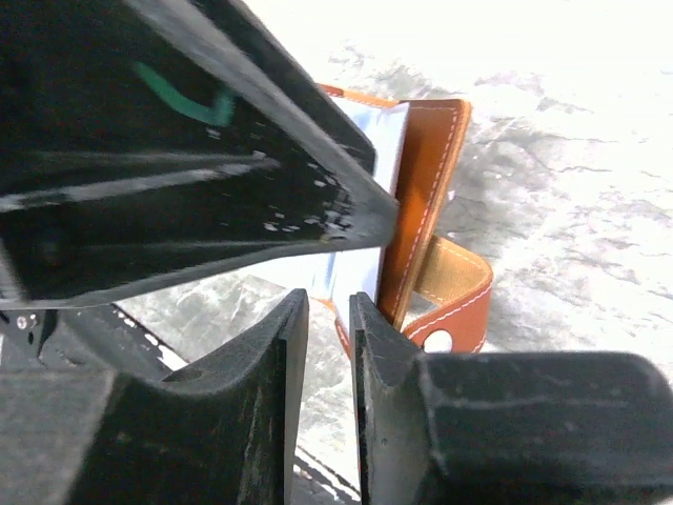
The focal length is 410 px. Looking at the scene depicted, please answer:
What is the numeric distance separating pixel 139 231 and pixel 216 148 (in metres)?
0.03

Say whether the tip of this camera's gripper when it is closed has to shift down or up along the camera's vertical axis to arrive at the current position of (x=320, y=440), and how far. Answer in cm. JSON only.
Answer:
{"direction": "down", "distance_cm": 8.9}

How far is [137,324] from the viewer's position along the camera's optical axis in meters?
0.28

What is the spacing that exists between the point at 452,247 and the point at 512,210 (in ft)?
0.20

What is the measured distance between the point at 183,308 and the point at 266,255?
0.19 m

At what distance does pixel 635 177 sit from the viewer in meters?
0.16

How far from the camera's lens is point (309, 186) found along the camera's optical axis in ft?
0.30

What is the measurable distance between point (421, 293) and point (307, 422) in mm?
134

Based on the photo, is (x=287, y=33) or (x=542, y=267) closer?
(x=542, y=267)

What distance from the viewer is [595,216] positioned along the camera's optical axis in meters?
0.16

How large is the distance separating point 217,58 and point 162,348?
244 mm

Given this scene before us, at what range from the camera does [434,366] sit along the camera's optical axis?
3.6 cm

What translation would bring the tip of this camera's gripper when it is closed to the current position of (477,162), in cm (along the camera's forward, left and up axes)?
(2.9, -6.1, 5.4)

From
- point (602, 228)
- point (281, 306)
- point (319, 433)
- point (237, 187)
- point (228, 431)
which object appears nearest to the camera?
point (228, 431)

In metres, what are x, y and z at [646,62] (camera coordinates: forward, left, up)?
(0.150, -0.111, 0.069)

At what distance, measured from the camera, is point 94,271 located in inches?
3.24

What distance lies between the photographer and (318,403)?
22.7cm

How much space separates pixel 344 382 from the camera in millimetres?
218

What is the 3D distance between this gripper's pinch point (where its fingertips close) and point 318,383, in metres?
0.10

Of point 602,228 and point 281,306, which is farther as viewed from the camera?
point 602,228

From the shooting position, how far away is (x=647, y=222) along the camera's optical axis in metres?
0.16

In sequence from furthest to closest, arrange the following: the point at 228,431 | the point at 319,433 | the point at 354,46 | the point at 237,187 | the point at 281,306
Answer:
the point at 319,433 > the point at 354,46 > the point at 281,306 > the point at 237,187 > the point at 228,431

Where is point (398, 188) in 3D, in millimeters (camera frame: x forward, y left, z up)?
(137, -18, 20)

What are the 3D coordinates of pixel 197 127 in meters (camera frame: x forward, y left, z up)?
(0.078, 0.028, 0.023)

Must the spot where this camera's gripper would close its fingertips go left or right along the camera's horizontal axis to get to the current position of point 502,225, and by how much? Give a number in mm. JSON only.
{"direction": "right", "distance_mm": 71}

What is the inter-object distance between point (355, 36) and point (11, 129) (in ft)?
0.53

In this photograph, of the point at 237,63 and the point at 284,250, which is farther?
the point at 284,250
